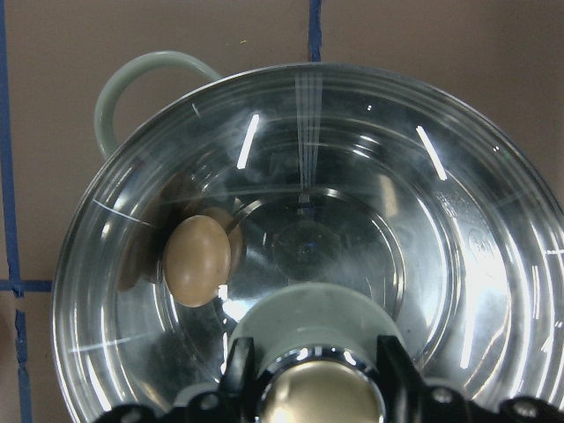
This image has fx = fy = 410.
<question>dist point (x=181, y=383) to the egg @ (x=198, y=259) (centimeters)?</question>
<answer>I'd say 7.9 cm.</answer>
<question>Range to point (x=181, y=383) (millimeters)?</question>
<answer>It's roughly 252 mm from the lens.</answer>
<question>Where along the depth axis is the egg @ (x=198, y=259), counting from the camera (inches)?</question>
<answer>I'd say 9.7 in.</answer>
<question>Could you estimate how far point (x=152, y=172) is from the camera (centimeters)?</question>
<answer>I'd estimate 19.7 cm.</answer>
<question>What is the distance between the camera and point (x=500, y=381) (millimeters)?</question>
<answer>Point (x=500, y=381) sits about 204 mm away.</answer>
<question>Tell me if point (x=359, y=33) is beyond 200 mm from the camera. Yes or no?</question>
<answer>yes</answer>
